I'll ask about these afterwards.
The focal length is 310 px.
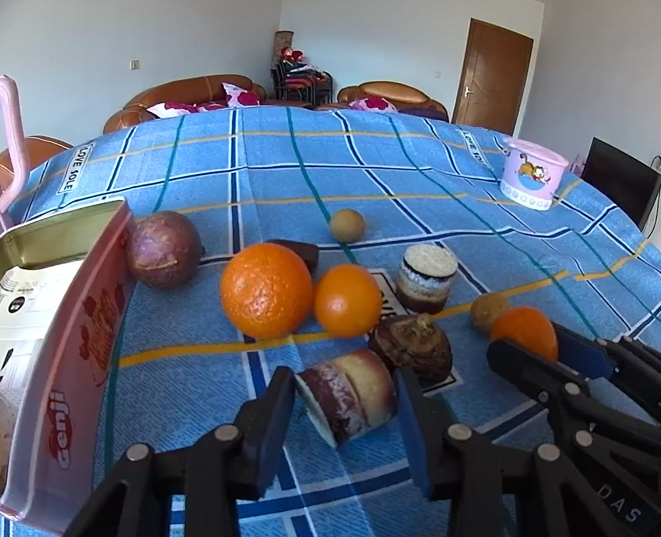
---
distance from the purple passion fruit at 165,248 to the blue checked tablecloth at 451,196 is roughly 293 mm
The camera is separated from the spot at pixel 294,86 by 3347 mm.
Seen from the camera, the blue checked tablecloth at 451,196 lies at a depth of 322 mm.
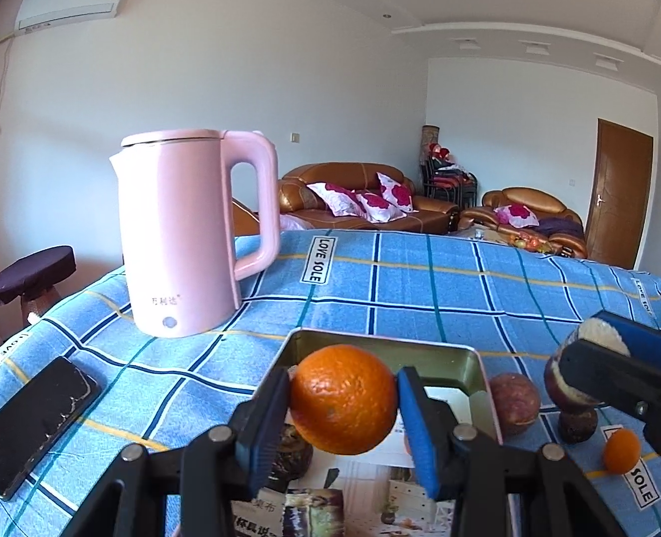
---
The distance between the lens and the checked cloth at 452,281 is 389 mm.
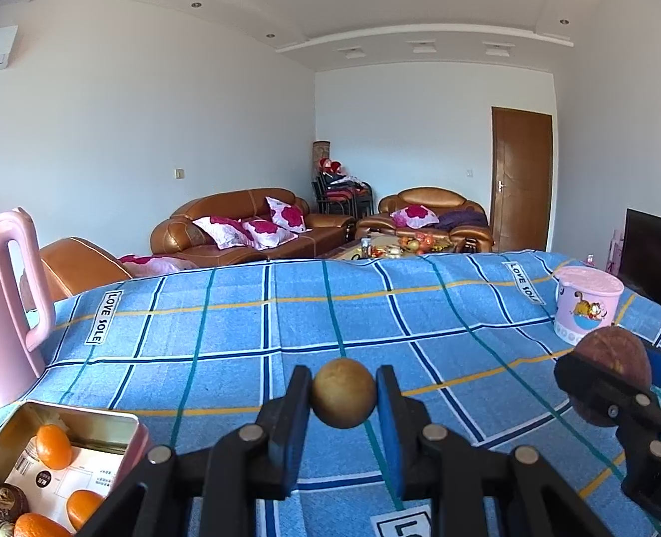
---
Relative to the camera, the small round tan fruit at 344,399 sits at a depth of 101 mm.
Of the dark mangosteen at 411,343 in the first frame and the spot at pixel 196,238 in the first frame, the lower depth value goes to the dark mangosteen at 411,343 in the first frame.
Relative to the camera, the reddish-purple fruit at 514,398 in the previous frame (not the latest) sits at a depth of 168 mm.
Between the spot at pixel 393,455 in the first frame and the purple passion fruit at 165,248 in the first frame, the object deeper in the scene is the purple passion fruit at 165,248 in the first frame.
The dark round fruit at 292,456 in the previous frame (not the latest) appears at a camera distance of 150 mm.
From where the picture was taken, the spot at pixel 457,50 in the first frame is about 3027 mm away.
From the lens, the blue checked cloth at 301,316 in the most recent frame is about 346 mm away.
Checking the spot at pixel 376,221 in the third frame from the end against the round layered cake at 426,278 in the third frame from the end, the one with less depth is the round layered cake at 426,278 in the third frame from the end.
